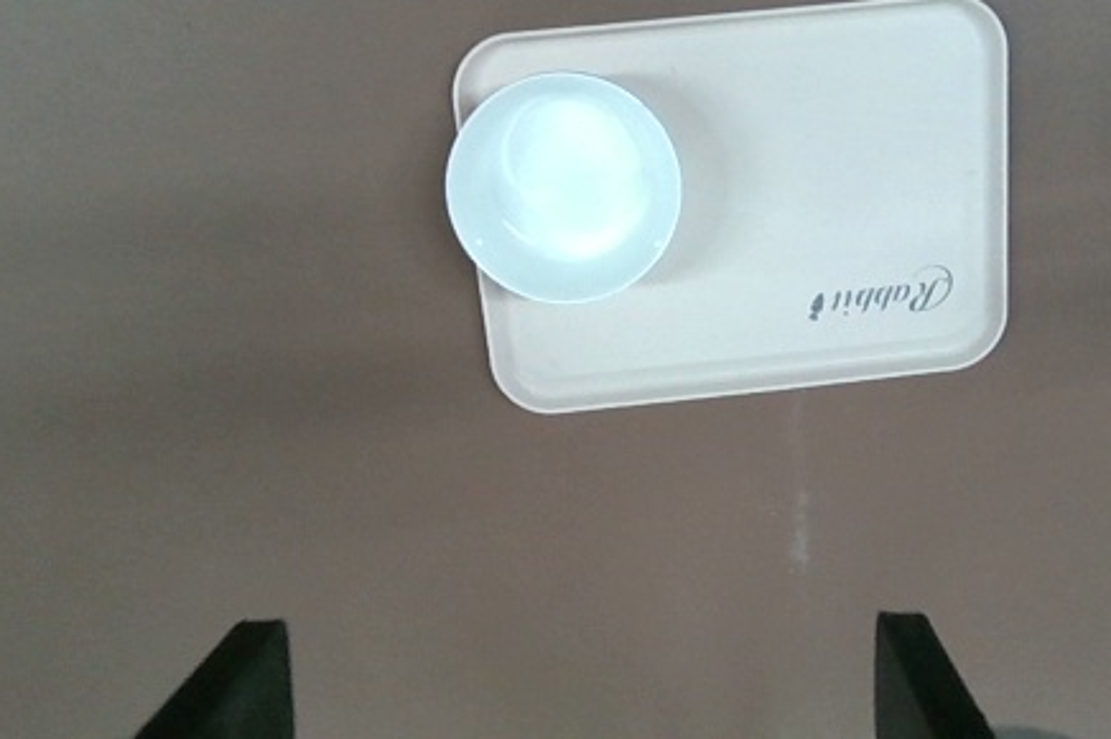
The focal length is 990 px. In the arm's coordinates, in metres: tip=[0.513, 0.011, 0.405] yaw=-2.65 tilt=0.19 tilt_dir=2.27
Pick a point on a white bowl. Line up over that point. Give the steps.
White bowl: pixel (566, 174)
Where the gripper would land: (601, 181)
Gap right in the picture: about -0.019 m
Gap up in the picture: about 0.005 m
Picture right, in the arm's axes = (cos(yaw), sin(yaw)) = (cos(-2.65), sin(-2.65)) = (-0.882, -0.472)
Picture up, in the arm's axes = (-sin(yaw), cos(yaw)) = (0.472, -0.882)
Move = gap right * picture right + gap up * picture up = -0.019 * (-0.882, -0.472) + 0.005 * (0.472, -0.882) = (0.019, 0.005) m
New position = tip + move = (0.513, 0.011) + (0.019, 0.005) = (0.532, 0.016) m
Distance to move = sqrt(0.019^2 + 0.005^2) = 0.01965 m
Lined up to begin with (within 0.02 m)? 0.01965 < 0.02, so yes
